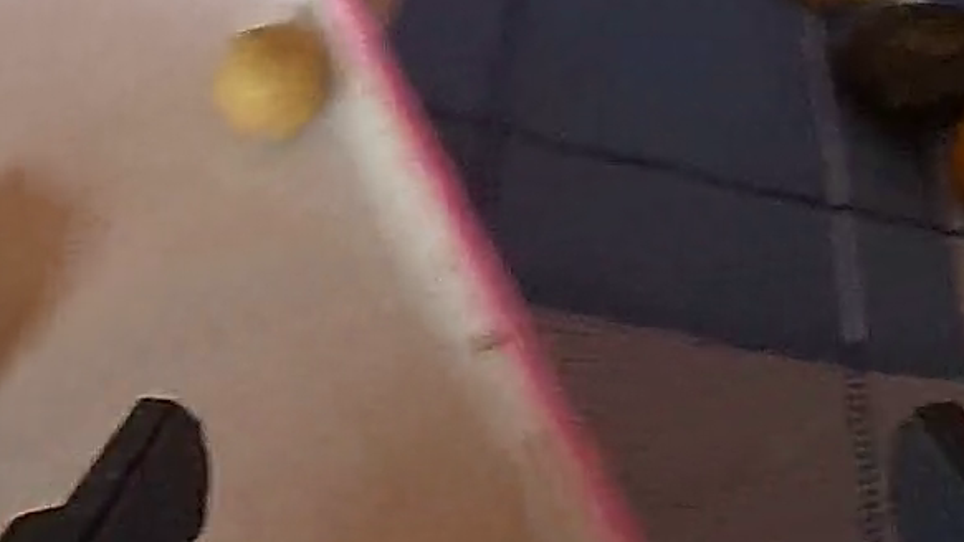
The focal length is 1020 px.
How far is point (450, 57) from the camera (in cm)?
27.0
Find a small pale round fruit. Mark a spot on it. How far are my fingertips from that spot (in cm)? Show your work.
Where the fingertips would meet: at (544, 395), depth ≈ 13.1 cm
Small pale round fruit: at (273, 78), depth ≈ 22.2 cm
Forward = object depth - fingertip depth = 22.2 - 13.1 = 9.1 cm
Right of the fingertips ≈ -6.1 cm
Down from the fingertips ≈ -4.6 cm
Total distance = sqrt(forward^2 + right^2 + down^2) = sqrt(9.1^2 + (-6.1)^2 + (-4.6)^2) = 11.9 cm
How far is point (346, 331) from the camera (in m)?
0.203
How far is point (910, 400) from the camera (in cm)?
22.5
